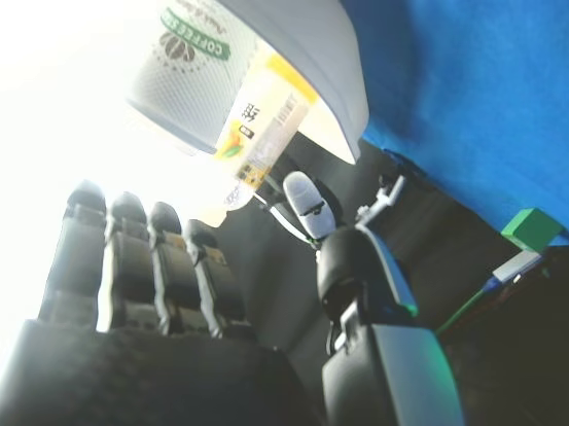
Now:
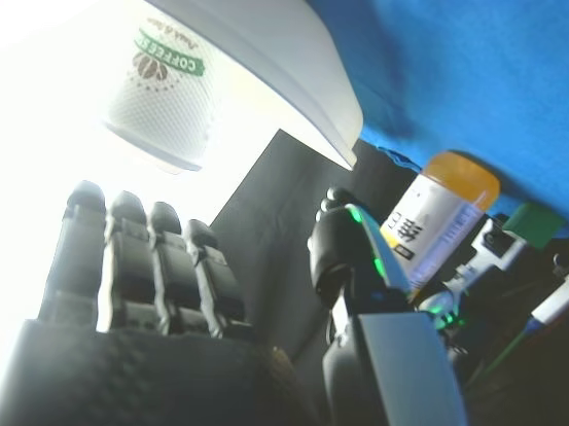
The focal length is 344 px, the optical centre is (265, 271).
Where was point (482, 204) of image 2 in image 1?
moved
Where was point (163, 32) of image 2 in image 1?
[192, 14]
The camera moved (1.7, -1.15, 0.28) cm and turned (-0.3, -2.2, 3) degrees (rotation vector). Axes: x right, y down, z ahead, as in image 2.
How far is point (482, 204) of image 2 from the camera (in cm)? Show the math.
Match in image 1: it moved, so can't triangulate
Depth: about 26.8 cm
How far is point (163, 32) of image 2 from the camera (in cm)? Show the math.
Match in image 1: (192, 14)
Lens distortion: too large to triangulate
Depth: about 20.3 cm
